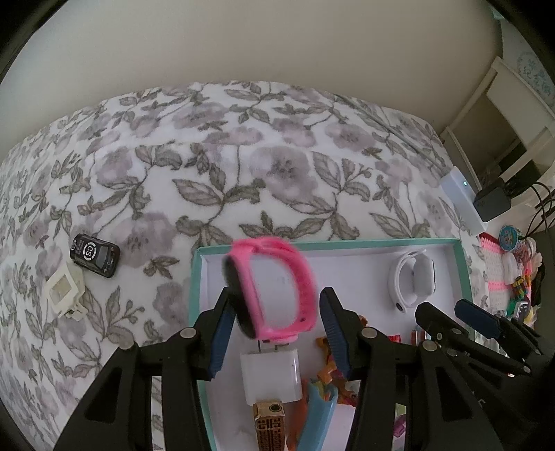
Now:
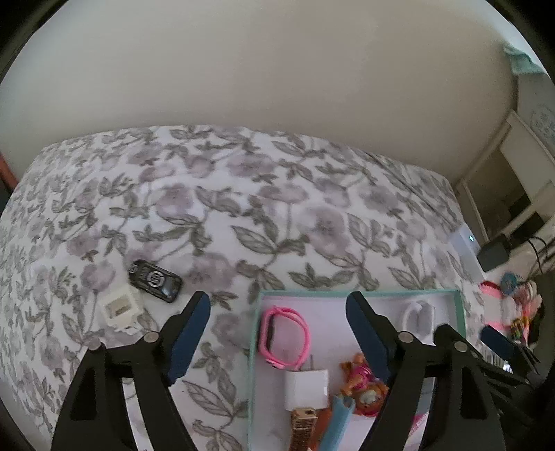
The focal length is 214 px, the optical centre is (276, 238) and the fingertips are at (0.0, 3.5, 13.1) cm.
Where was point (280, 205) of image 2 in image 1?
[228, 148]
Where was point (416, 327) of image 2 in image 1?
[412, 287]
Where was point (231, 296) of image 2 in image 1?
[171, 261]
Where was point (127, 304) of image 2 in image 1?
[67, 285]
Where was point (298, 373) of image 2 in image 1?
[257, 356]
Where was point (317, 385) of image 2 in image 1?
[285, 371]
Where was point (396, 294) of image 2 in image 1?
[382, 245]
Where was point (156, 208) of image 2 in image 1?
[97, 176]
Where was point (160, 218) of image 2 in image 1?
[101, 186]
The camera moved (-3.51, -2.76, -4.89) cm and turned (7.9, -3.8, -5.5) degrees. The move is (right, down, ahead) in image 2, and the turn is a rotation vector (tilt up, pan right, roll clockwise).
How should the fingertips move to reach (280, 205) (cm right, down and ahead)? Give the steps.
Match in image 1: (228, 148)
Lens distortion: too large to triangulate
Estimated depth ~ 27.4 cm
Right of the camera = (x - centre x) * depth / focal length = (280 - 276) * 27.4 / 214 = 0.5 cm
Down from the camera = (y - centre y) * depth / focal length = (205 - 238) * 27.4 / 214 = -4.2 cm
From the fingertips = (right, down, depth) - fingertips = (0.5, -4.2, 27.4) - (0.0, 3.5, 13.1) = (0.5, -7.7, 14.3) cm
Is that point where the fingertips would close? no
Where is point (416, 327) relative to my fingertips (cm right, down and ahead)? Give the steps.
Match in image 1: (412, 287)
Lens distortion: too large to triangulate
Estimated depth ~ 21.9 cm
Right of the camera ~ 18.4 cm
Down from the camera ~ 11.8 cm
From the fingertips = (right, down, depth) - fingertips = (18.4, 11.8, 21.9) - (0.0, 3.5, 13.1) = (18.4, 8.3, 8.8) cm
Is that point where the fingertips would close? no
